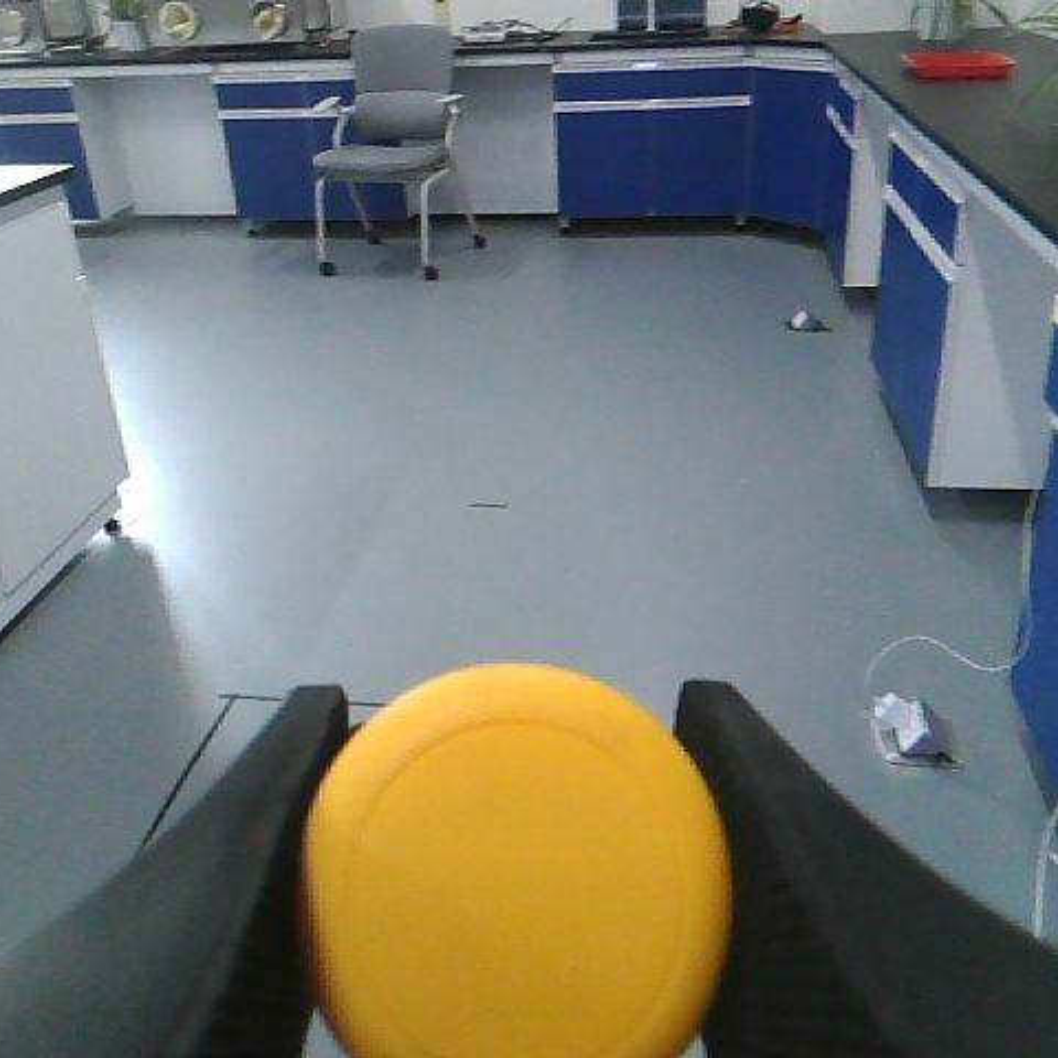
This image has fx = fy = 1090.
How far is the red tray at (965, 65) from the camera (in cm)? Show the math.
Real size ≈ 25.8 cm
Endpoints: (907, 65), (1012, 65)
Size in pixels = 1012 - 907 = 105 px
Distance from the camera = focal length * real size / size in pixels = 1090 * 25.8 / 105 = 267.8 cm
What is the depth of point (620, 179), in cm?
462.2
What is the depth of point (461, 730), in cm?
9.6
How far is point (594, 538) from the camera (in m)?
2.31
